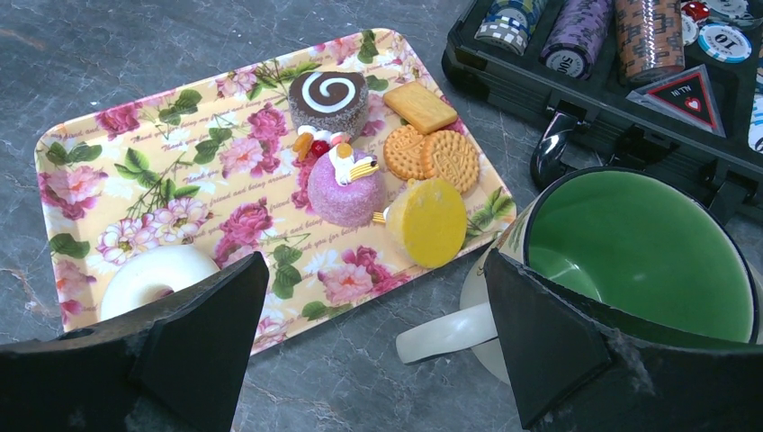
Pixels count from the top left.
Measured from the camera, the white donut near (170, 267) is twenty-three centimetres away.
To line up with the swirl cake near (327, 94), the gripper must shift left.
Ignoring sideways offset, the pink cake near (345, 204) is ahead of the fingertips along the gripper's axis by nine centimetres.
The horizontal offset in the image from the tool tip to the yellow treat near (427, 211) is three centimetres right.
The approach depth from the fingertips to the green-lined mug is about five centimetres.
